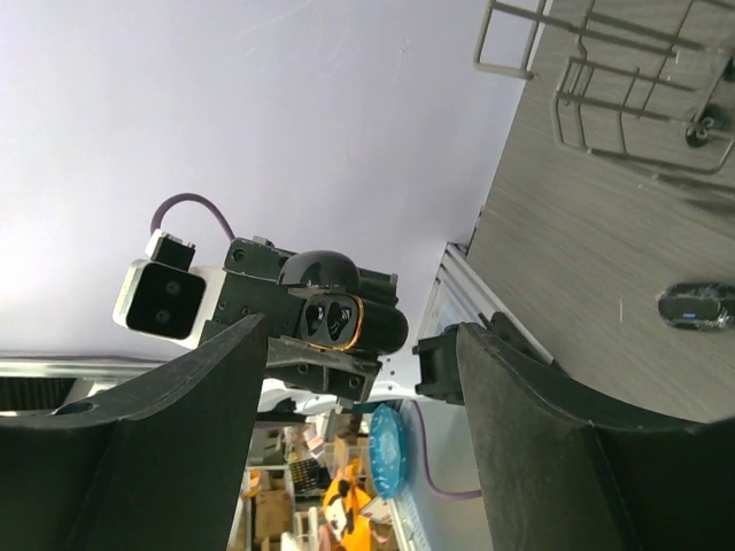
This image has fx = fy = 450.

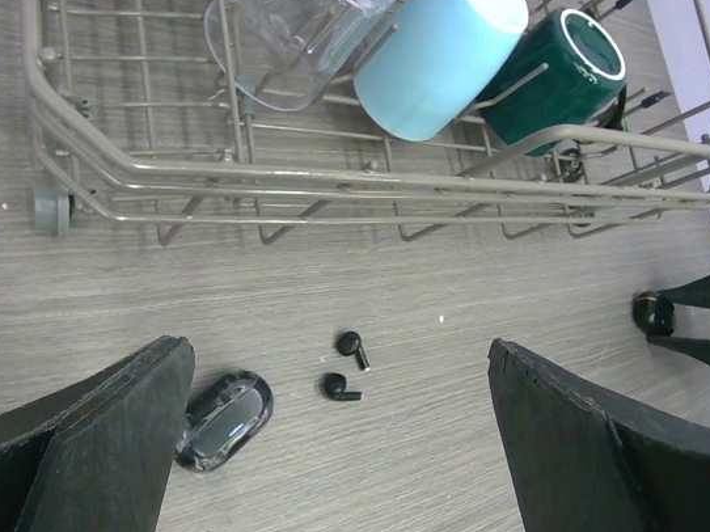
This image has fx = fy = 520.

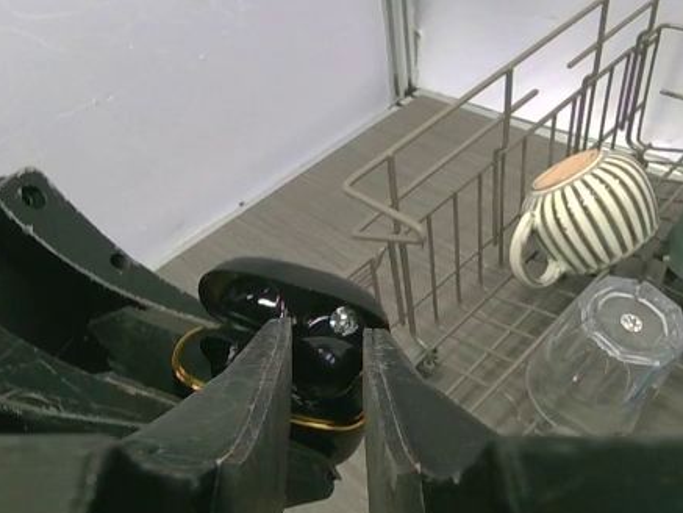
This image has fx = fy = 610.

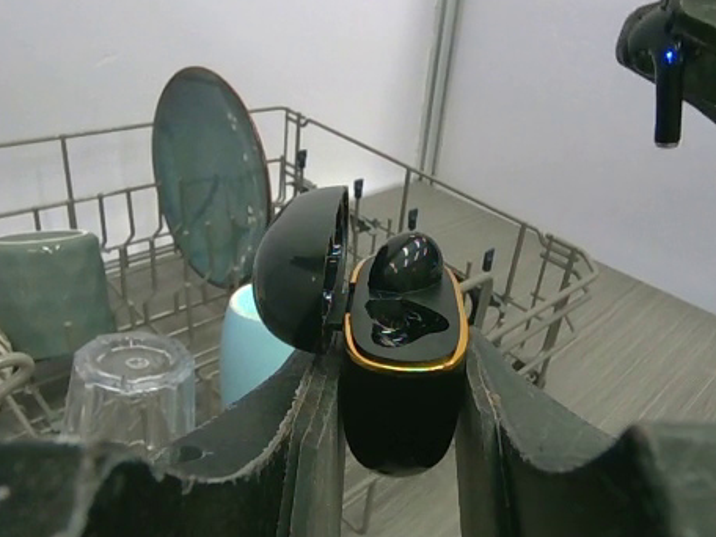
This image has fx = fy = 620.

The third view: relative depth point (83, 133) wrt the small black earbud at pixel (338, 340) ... 48 cm
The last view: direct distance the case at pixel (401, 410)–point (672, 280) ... 79 cm
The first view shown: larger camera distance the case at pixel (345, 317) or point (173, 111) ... point (173, 111)
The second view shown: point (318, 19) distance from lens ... 27 cm
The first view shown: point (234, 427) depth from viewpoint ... 11 cm
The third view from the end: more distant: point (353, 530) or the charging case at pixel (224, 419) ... point (353, 530)
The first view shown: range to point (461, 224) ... 81 cm
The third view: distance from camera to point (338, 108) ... 87 cm
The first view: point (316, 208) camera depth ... 73 cm
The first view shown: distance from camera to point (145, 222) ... 68 cm
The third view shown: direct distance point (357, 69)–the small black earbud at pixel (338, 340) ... 76 cm
